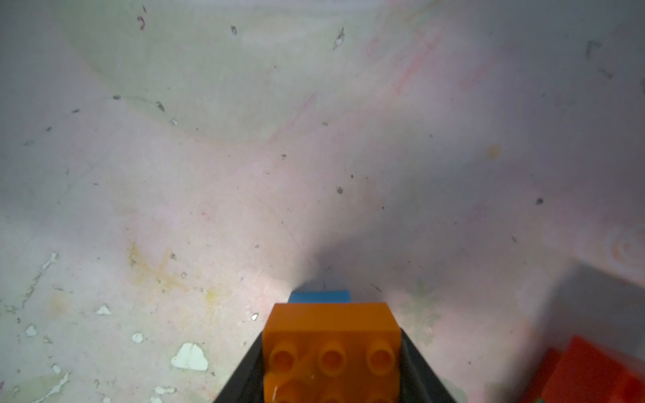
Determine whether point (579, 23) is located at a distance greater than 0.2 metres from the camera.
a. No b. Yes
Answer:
a. No
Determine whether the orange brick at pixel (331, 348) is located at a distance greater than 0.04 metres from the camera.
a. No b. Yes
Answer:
b. Yes
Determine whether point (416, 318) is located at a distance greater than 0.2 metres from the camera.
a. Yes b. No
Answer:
b. No
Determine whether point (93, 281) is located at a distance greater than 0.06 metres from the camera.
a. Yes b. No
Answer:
a. Yes
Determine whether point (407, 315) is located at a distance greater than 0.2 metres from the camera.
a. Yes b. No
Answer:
b. No
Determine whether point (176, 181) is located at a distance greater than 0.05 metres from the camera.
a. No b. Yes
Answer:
b. Yes
